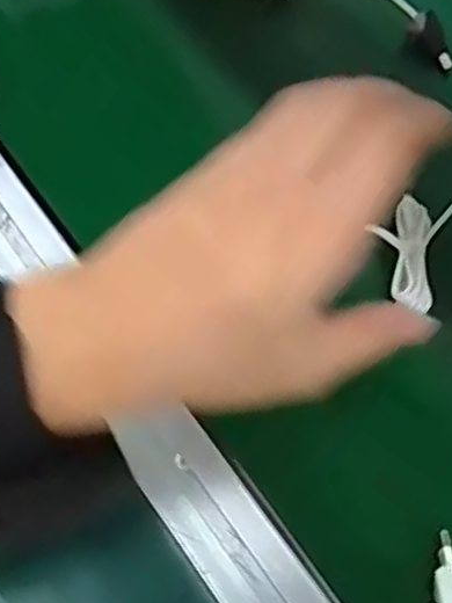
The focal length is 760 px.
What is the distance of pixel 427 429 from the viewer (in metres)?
0.53

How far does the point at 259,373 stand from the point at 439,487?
0.976 ft

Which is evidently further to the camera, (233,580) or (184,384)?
(233,580)

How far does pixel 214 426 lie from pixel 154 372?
294 millimetres

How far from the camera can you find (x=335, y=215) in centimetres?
25.8

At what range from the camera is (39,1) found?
525 mm

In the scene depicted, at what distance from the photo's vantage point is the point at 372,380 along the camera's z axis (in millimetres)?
537

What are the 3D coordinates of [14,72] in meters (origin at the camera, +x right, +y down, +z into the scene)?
(-0.151, -0.162, 0.544)

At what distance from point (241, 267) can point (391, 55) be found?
1.095 feet

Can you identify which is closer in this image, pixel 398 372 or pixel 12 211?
pixel 12 211

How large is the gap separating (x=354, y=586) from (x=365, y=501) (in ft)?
0.18

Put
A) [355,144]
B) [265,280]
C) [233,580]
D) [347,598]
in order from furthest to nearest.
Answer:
[347,598], [233,580], [355,144], [265,280]

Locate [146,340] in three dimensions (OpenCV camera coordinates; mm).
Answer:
(-25, 12, 238)

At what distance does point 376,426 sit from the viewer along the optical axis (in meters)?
0.53

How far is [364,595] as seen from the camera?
19.77 inches

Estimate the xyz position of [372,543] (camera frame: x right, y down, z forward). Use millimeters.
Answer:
(98, 162, 511)

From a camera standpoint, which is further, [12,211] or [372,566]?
[372,566]

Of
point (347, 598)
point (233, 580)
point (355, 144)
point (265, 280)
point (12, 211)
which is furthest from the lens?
point (347, 598)

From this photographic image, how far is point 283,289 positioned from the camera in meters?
0.25

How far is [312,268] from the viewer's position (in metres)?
0.25

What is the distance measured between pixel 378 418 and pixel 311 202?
0.996 ft

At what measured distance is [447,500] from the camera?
50.9 cm
